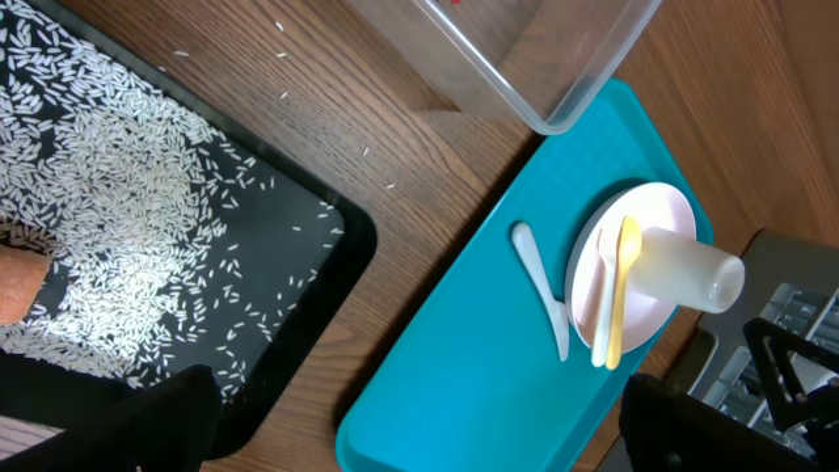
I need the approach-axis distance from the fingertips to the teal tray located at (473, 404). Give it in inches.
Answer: The approach depth from the fingertips to the teal tray located at (473, 404) is about 9 inches.
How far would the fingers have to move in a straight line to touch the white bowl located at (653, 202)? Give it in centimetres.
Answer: From the end effector fingertips to the white bowl located at (653, 202) it is 42 centimetres.
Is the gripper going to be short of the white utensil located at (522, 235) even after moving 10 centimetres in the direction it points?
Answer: yes
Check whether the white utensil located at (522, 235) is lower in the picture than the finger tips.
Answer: No.
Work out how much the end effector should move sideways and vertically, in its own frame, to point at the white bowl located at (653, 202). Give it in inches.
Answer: Aligning the claw with the white bowl located at (653, 202) in the gripper's own frame takes 9 inches to the right and 3 inches down.
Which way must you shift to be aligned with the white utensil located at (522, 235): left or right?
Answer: With respect to the fingers, the white utensil located at (522, 235) is located on the right.
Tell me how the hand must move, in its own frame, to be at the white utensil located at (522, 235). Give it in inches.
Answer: The TCP reaches the white utensil located at (522, 235) after a tool-frame translation of 3 inches to the right, 4 inches down and 10 inches forward.
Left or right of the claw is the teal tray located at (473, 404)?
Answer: For alignment with the teal tray located at (473, 404), the direction of travel is right.
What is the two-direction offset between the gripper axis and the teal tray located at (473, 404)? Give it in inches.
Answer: To center the teal tray located at (473, 404) on the tool axis, the gripper moves 2 inches to the right and 10 inches down.
